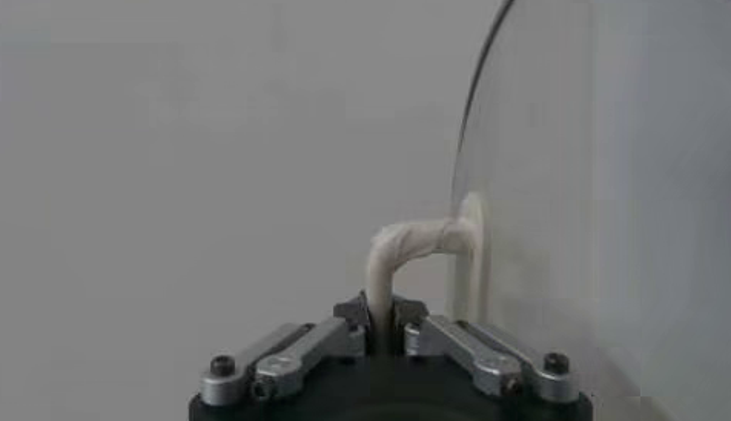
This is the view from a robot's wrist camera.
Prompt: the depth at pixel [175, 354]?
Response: 62.4 centimeters

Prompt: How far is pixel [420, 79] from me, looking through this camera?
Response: 54.6 centimeters

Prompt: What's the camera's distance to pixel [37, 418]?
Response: 65.0 centimeters

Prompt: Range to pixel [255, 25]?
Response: 53.2 centimeters

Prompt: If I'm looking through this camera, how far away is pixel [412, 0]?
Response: 52.8 centimeters

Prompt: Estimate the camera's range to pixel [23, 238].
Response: 59.2 centimeters

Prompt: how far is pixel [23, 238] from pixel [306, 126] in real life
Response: 37.0 centimeters

